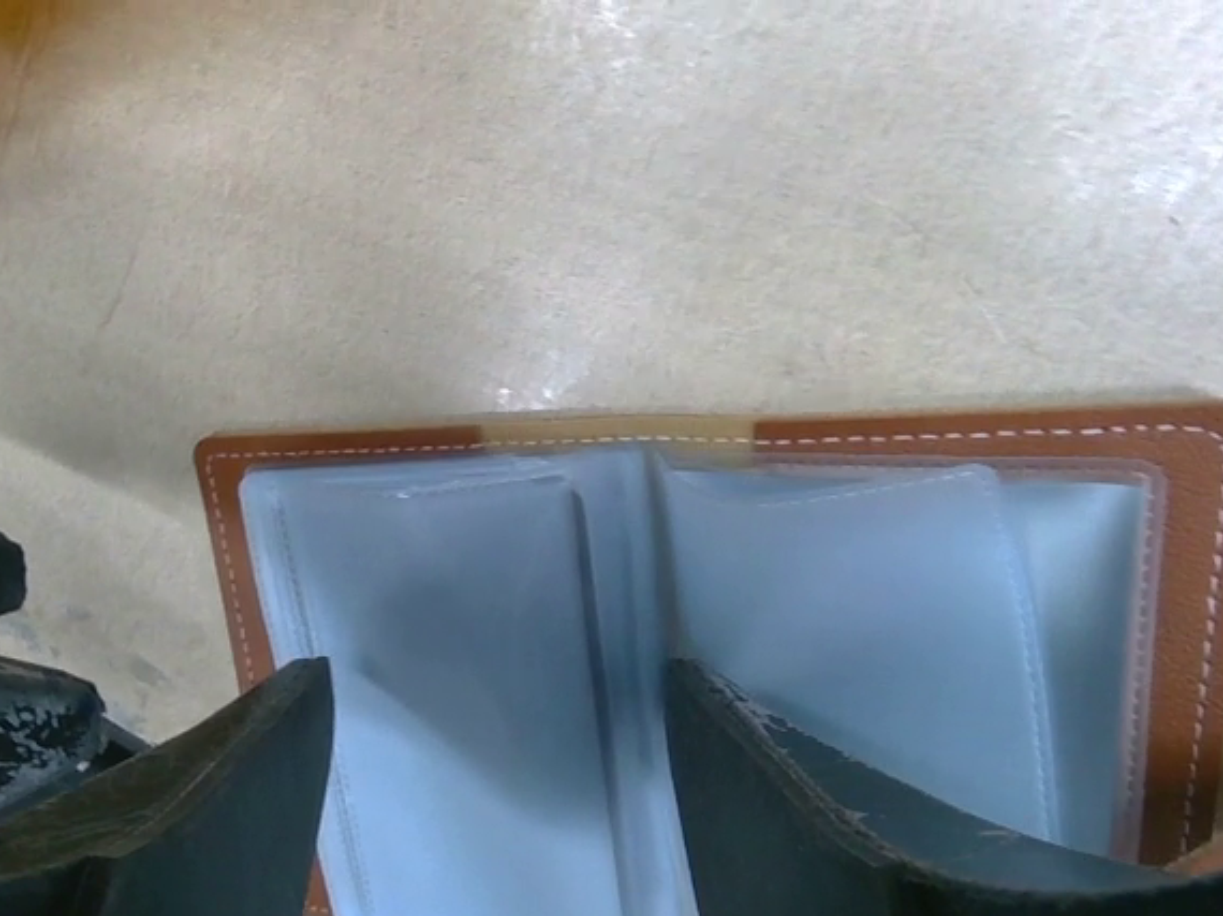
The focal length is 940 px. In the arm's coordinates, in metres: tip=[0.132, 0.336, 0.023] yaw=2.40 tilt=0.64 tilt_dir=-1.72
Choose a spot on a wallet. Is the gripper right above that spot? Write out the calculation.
Wallet: at (949, 578)
Where the gripper would land: (509, 679)
Error right in the picture ≈ 0.063 m
Error up in the picture ≈ 0.024 m
Picture right, in the arm's axes = (cos(yaw), sin(yaw)) = (cos(2.40), sin(2.40)) = (-0.737, 0.675)
Picture up, in the arm's axes = (-sin(yaw), cos(yaw)) = (-0.675, -0.737)
Move = error right × picture right + error up × picture up = 0.063 × (-0.737, 0.675) + 0.024 × (-0.675, -0.737) = (-0.063, 0.025) m
Target = tip + move = (0.132, 0.336) + (-0.063, 0.025) = (0.069, 0.361) m
Distance to move = √((-0.063)² + 0.025²) = 0.068 m
Lined up (within 0.02 m)? 0.068 ≥ 0.02, so no
